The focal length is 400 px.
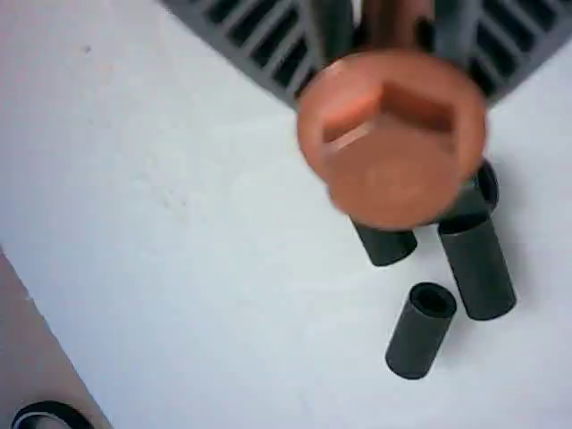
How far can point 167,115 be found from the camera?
23.2cm

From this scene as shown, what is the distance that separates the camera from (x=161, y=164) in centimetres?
23.8

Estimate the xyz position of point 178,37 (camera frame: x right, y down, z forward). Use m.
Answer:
(-0.060, -0.098, 0.226)

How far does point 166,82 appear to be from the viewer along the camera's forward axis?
229mm

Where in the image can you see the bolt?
(391, 134)

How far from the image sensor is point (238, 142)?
0.235 metres

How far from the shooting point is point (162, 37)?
0.226 meters

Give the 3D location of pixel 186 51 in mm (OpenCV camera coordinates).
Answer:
(-55, -91, 226)

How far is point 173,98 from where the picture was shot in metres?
0.230

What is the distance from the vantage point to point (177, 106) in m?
0.231

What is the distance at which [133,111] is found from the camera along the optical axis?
233mm
